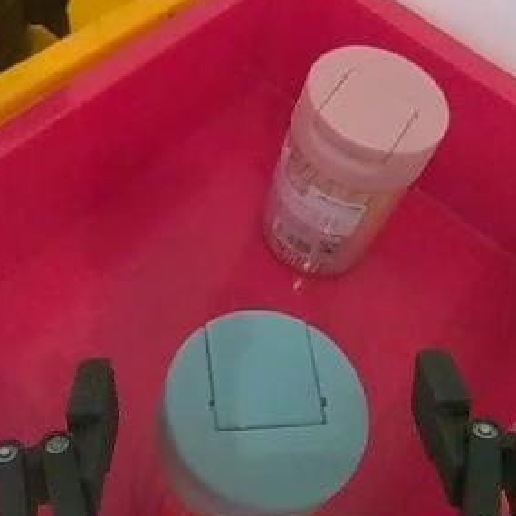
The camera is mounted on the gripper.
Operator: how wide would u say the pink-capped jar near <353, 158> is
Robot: Approx. 45 millimeters.
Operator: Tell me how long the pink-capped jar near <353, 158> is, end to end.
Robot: Approx. 88 millimeters.
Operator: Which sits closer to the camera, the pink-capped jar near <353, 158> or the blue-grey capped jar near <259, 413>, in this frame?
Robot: The blue-grey capped jar.
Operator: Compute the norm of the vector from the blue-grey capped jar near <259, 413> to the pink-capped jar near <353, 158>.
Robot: Approx. 96 millimeters.
